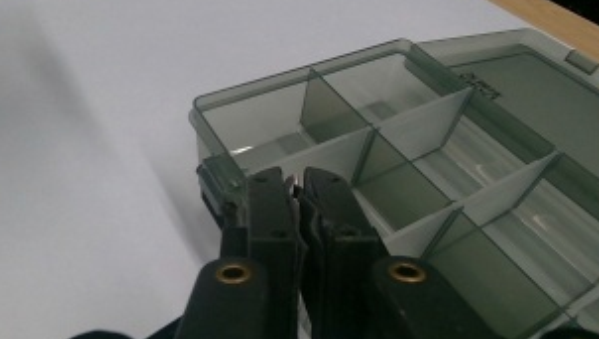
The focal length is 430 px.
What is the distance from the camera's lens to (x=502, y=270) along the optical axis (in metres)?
0.159

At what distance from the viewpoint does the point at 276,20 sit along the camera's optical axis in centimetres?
32.4

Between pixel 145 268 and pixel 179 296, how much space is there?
2.0 cm

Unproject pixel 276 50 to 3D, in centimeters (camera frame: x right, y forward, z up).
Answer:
(-1.6, 29.8, 8.2)

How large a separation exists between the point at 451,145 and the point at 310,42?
12.5 centimetres

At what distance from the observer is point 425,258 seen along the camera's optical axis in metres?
0.192

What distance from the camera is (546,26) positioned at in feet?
1.345

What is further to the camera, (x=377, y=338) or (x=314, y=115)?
(x=314, y=115)

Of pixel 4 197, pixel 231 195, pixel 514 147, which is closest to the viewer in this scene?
pixel 231 195

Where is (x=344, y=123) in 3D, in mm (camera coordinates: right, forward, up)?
(21, 209, 22)

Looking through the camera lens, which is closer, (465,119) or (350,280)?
(350,280)

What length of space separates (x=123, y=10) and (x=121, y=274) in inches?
8.56

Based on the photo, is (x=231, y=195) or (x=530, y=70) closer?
(x=231, y=195)

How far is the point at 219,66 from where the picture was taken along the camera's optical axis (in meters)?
0.278

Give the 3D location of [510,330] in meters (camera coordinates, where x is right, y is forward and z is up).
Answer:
(0.077, 0.165, -0.059)

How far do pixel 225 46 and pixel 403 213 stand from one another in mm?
173

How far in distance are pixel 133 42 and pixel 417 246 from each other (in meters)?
0.224

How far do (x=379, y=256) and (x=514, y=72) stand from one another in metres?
0.268

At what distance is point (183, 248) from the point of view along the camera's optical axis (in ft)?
0.611

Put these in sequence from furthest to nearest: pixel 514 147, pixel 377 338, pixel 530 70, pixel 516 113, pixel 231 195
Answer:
pixel 530 70 > pixel 516 113 > pixel 514 147 > pixel 231 195 > pixel 377 338

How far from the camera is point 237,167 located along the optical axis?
6.48 inches

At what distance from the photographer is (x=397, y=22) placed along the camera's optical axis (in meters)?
0.344

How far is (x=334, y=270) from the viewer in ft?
0.254
